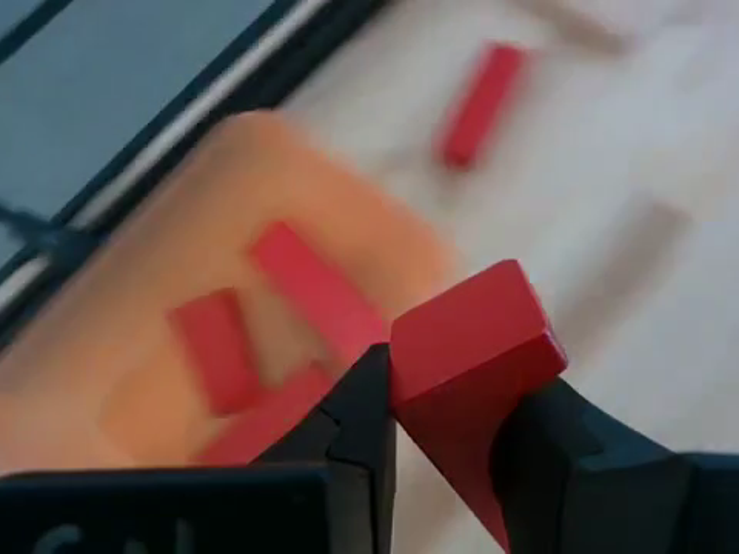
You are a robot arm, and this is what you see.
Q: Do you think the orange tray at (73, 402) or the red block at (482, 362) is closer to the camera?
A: The red block
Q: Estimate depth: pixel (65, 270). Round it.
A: 11 in
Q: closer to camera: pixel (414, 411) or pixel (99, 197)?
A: Pixel (414, 411)
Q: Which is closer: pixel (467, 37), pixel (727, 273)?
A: Pixel (727, 273)
